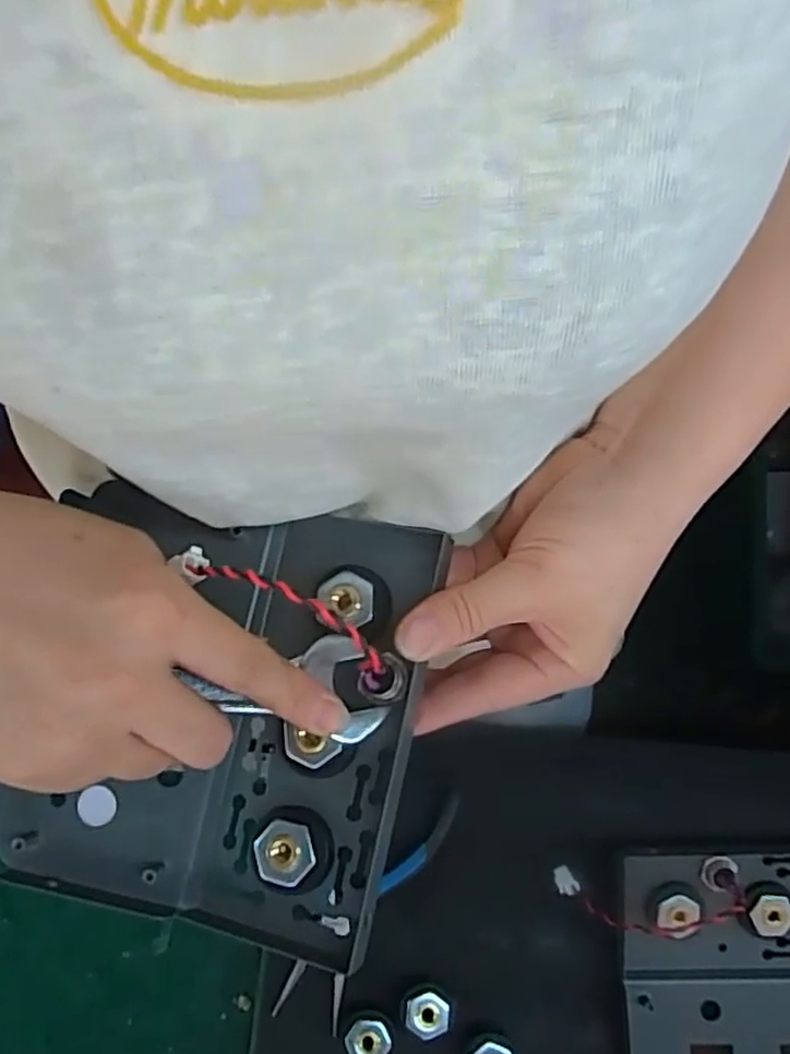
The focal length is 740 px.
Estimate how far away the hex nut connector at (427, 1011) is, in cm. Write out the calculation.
Edge pixels: (427, 987), (427, 1041)
Real span ≈ 3.0 cm
Span in pixels = 1041 − 987 = 54 px
Distance = focal length × real span ÷ span in pixels = 740 × 3.0 ÷ 54 = 41.1 cm
